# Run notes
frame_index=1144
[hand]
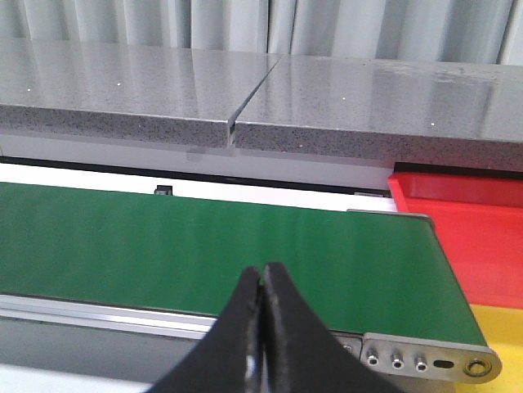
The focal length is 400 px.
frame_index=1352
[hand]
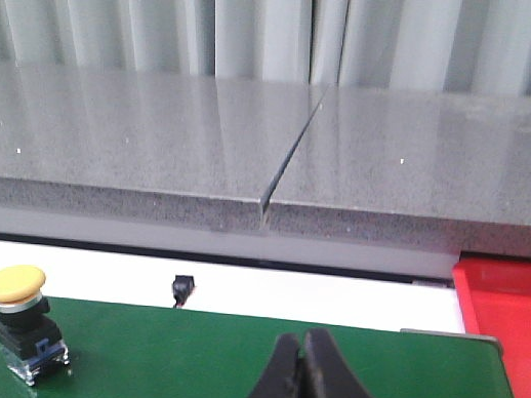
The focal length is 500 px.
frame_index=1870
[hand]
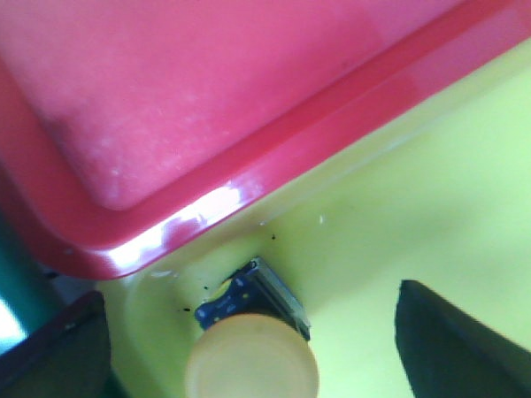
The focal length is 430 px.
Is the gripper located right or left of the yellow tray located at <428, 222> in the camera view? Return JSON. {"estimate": "left"}
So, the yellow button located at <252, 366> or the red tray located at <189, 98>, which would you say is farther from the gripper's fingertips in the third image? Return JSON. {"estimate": "red tray"}
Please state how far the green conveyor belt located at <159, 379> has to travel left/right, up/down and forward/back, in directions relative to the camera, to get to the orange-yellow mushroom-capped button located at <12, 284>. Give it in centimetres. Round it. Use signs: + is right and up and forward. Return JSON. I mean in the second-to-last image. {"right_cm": -9, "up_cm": 7, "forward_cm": -3}
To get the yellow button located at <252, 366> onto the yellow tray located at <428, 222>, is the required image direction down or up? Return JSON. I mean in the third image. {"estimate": "up"}
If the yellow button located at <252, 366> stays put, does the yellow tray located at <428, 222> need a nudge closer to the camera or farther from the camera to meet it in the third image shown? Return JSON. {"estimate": "closer"}
